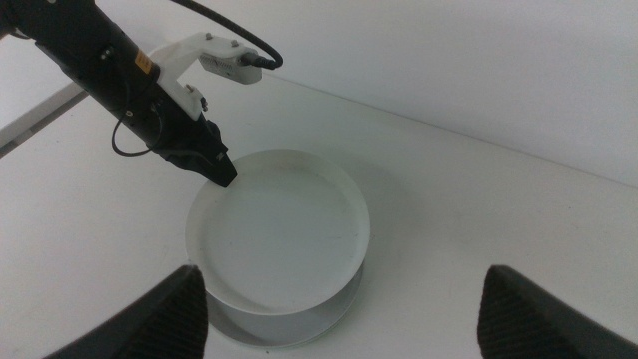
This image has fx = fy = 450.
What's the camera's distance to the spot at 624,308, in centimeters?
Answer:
46.7 centimeters
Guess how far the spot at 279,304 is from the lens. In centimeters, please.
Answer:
46.9 centimeters
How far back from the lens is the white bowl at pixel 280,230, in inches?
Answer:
20.4 inches
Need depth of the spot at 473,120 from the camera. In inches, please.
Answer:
24.7 inches
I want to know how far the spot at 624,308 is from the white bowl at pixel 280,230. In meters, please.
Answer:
0.370 meters
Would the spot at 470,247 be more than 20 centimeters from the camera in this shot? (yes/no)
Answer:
Yes
